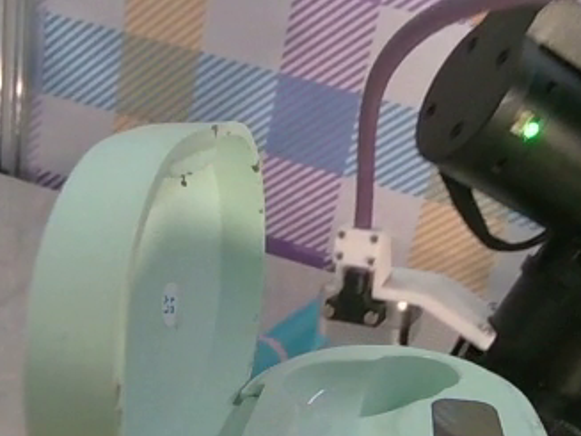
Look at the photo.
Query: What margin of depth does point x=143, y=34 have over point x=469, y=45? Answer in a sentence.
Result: The distance from the camera to point x=143, y=34 exceeds that to point x=469, y=45 by 52.0 cm.
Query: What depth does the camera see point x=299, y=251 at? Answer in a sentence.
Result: The estimated depth of point x=299, y=251 from the camera is 77.8 cm.
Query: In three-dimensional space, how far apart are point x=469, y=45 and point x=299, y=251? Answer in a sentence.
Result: The distance of point x=469, y=45 from point x=299, y=251 is about 54.2 cm.
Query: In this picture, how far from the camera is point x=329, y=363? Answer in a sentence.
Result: Point x=329, y=363 lies at roughly 9.6 cm from the camera.
